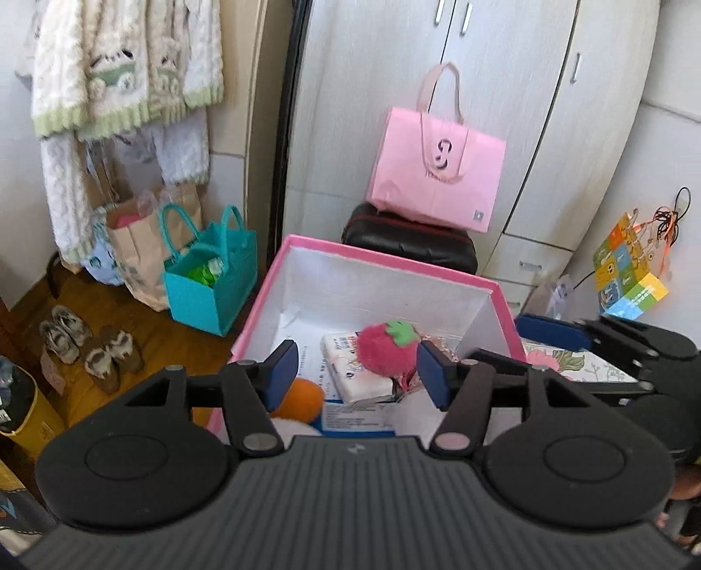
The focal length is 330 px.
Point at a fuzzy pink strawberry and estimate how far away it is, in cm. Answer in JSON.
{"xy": [386, 348], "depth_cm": 26.4}
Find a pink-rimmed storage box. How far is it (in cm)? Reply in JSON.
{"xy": [386, 257], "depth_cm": 28.2}
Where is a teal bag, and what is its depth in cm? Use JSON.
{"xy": [210, 285], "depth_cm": 76.5}
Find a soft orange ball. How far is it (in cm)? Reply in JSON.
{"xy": [302, 397], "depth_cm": 22.9}
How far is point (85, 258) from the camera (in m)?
0.61
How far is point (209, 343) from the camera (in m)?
1.03
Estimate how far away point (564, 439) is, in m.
0.05
